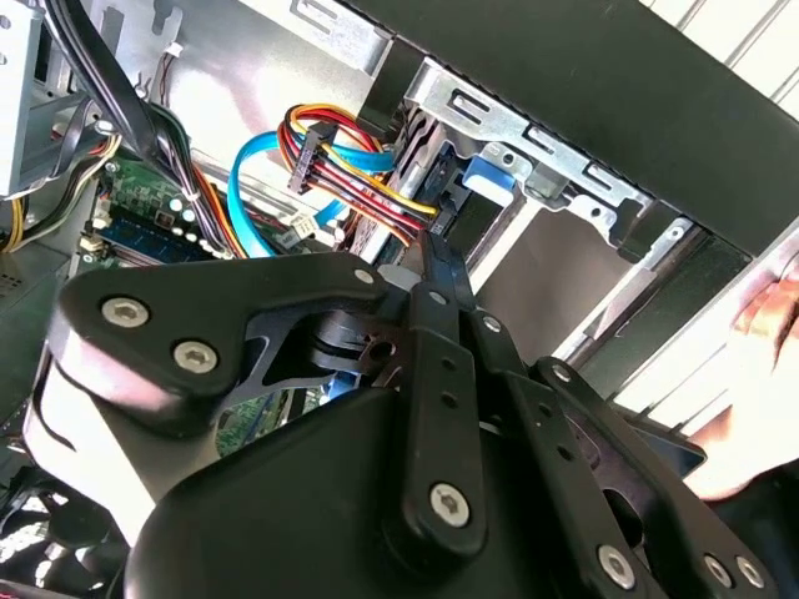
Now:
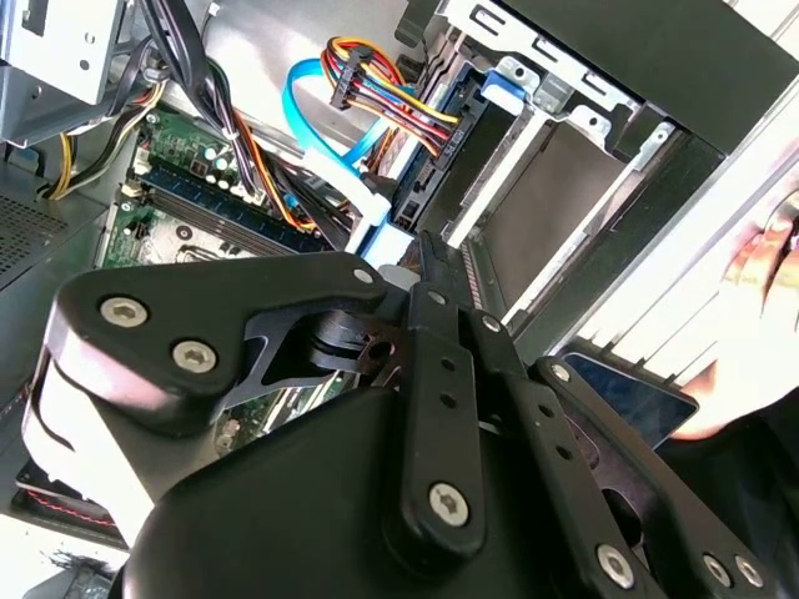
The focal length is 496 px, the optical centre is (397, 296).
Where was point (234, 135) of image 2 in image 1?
[194, 196]
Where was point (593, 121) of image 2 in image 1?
[596, 212]
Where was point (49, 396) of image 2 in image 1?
on the gripper
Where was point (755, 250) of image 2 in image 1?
[769, 300]
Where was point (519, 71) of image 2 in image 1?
[508, 157]
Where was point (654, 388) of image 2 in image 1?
[658, 439]
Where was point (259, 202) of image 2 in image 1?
[229, 257]
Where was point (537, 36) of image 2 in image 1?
[528, 125]
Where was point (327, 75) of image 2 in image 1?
[284, 154]
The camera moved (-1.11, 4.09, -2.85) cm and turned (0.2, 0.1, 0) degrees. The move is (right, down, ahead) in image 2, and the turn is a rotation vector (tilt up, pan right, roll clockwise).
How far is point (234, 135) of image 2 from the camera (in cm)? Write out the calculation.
In image 1: (194, 196)
Lens distortion: small
Corrected for the turn = (194, 196) rotated by (-0.2, -0.1, 0) degrees = (193, 198)
Shift in y = 198 − 135 = 63 px
Pixels from centre = 198 − 296 = -98 px
Depth = (focal length × move down − pixels from centre × move ahead) / shift = (496 × 4.09 − (-98) × (-2.85)) / 63 = (2028.64 − 279.3) / 63 = 1749.34 / 63 = 27.8 cm
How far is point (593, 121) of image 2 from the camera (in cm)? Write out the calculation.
In image 1: (596, 212)
Lens distortion: small
Corrected for the turn = (596, 212) rotated by (-0.2, -0.1, 0) degrees = (595, 214)
Shift in y = 214 − 121 = 93 px
Pixels from centre = 214 − 296 = -82 px
Depth = (focal length × move down − pixels from centre × move ahead) / shift = (496 × 4.09 − (-82) × (-2.85)) / 93 = (2028.64 − 233.7) / 93 = 1794.94 / 93 = 19.3 cm
